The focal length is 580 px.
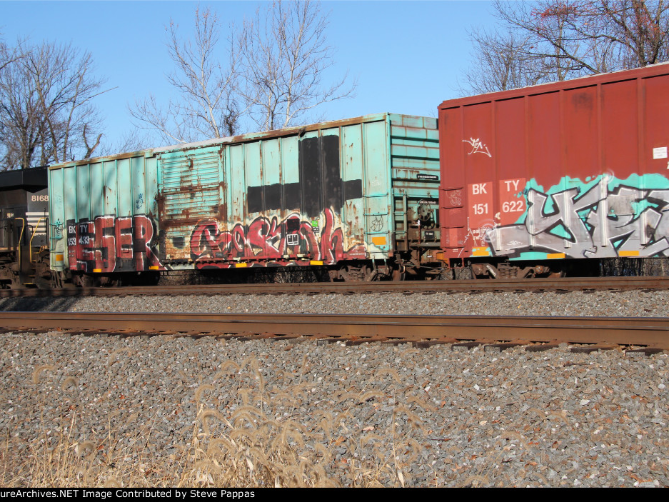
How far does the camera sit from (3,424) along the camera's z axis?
4.53 m

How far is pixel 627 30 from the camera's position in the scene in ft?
55.1

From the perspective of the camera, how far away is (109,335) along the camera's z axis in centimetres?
692

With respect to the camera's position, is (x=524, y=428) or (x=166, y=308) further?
(x=166, y=308)

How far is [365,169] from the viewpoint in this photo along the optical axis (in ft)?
36.8

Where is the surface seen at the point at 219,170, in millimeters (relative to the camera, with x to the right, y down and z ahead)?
(-2597, -1823, 13006)

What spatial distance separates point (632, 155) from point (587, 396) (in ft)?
20.8

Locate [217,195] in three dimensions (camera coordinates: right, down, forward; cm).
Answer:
(-265, -126, 1305)

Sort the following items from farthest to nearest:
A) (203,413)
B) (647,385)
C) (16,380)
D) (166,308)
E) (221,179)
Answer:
(221,179)
(166,308)
(16,380)
(647,385)
(203,413)

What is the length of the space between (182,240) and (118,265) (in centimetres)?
225

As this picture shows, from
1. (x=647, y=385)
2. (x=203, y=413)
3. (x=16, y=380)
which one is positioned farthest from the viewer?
(x=16, y=380)

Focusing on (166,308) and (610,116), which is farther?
(166,308)

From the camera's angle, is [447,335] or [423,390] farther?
[447,335]

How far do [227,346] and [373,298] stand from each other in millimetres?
3690

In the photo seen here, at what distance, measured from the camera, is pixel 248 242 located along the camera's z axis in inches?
496

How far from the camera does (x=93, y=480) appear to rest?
11.4ft

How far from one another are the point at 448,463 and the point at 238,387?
6.37ft

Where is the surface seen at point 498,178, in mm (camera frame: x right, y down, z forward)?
(2833, -1250, 9978)

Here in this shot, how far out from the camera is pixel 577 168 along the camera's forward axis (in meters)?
9.33

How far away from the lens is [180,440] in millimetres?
3951

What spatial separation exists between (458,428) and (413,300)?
5.30m

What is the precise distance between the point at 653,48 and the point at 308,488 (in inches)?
707

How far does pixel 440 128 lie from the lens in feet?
34.6
